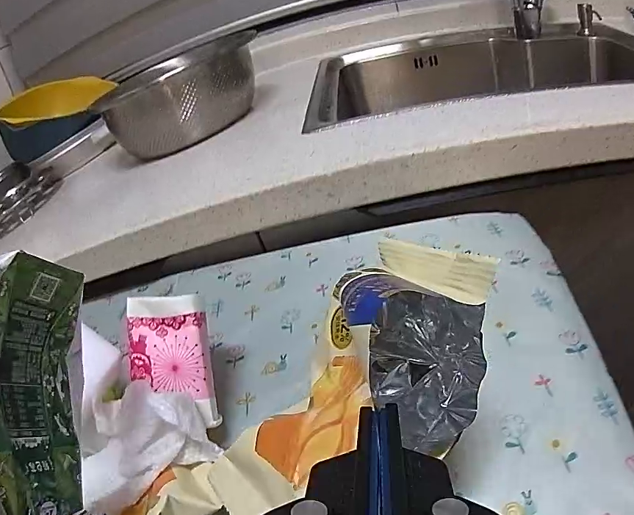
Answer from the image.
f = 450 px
Input: Is the spot at pixel (312, 431) more than 8 cm from where the picture was taken?
Output: Yes.
Input: How much more remote from the camera is the spot at pixel (118, 343) than the spot at pixel (405, 480)? In centimetres, please. Answer in a sentence.
Output: That's about 33.1 cm.
Input: how far away is the spot at pixel (401, 368) from the camera in this shot
In centimetres, please. Tell me briefly.
Output: 14.0 cm.
Input: Of the spot at pixel (215, 294) and the spot at pixel (593, 34), is the latter farther from the camera?
Output: Yes.
